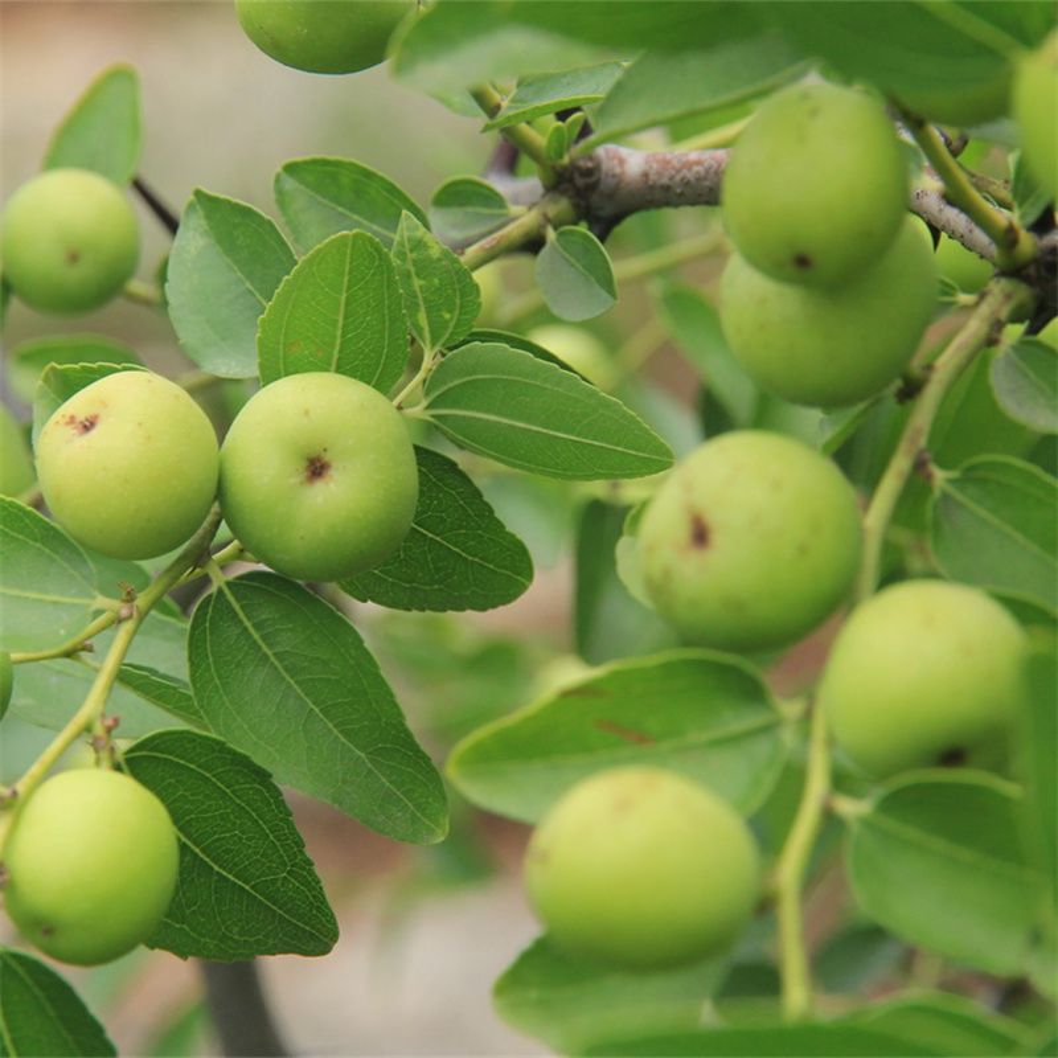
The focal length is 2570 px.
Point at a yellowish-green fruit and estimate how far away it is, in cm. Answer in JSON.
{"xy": [642, 870], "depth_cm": 25.9}
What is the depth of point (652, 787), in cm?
26.5
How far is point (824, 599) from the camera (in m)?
0.28
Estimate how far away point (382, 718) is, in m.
0.36
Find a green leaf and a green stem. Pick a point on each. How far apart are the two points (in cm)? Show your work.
Green leaf: at (631, 730), depth ≈ 29.1 cm
Green stem: at (925, 419), depth ≈ 31.2 cm
Difference in the image plane ≈ 5.1 cm
Depth difference = 31.2 - 29.1 = 2.1 cm
Total distance = √(difference in the image plane² + depth difference²) = √(5.1² + 2.1²) = 5.5 cm
